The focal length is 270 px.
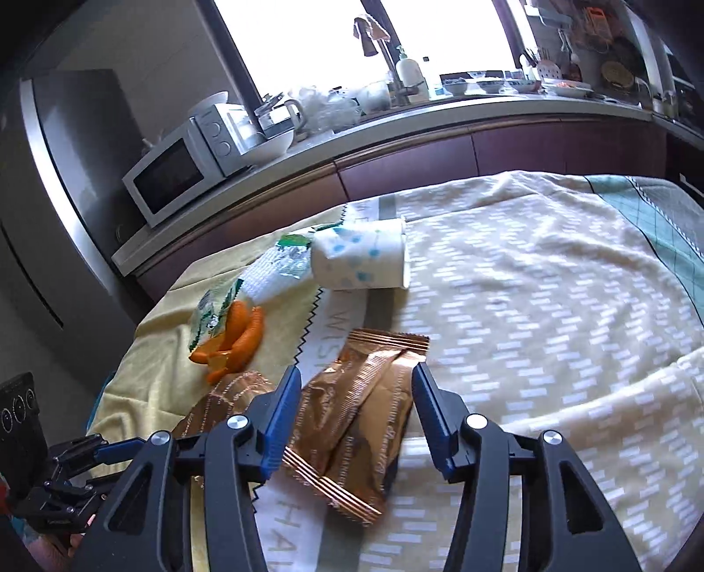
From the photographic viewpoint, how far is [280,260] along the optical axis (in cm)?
28.0

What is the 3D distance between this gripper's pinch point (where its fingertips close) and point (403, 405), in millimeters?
30

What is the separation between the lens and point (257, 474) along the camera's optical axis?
2.52 inches

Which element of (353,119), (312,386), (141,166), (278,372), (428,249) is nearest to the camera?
(312,386)

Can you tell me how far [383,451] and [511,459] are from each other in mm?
70

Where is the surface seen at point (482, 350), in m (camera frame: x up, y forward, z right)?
(-0.028, 0.154, 0.080)

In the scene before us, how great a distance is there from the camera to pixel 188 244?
2.068 ft

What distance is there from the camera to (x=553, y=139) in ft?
1.63

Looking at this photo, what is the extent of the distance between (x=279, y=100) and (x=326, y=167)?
57.3cm

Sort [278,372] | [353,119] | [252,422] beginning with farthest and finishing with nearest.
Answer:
[353,119] → [278,372] → [252,422]

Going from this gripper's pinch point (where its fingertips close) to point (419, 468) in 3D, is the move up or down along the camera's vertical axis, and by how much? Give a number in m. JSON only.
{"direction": "down", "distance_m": 0.044}

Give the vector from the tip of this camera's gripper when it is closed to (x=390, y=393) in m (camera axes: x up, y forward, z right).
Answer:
(-0.011, 0.010, 0.019)

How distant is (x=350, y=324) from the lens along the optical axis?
0.21m

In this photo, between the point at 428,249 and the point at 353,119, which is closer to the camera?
the point at 428,249

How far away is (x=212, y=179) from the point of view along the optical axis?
0.69m

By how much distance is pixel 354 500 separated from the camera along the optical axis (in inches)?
4.19

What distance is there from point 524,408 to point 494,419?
1.8 centimetres

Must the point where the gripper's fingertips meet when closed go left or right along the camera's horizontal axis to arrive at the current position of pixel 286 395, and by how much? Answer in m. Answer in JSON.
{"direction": "left", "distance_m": 0.027}

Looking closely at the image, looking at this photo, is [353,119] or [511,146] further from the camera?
[353,119]

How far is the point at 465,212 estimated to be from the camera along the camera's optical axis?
0.875 feet

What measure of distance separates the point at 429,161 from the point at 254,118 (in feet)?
2.71

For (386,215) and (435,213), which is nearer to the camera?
(435,213)

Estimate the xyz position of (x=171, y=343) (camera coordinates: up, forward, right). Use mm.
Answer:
(-50, 295, -240)

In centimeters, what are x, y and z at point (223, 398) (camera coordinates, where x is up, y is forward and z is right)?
(-6.7, 17.2, -9.5)

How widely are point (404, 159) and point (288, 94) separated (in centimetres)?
67.2

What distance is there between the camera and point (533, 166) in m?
0.55

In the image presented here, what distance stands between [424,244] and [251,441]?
0.23 meters
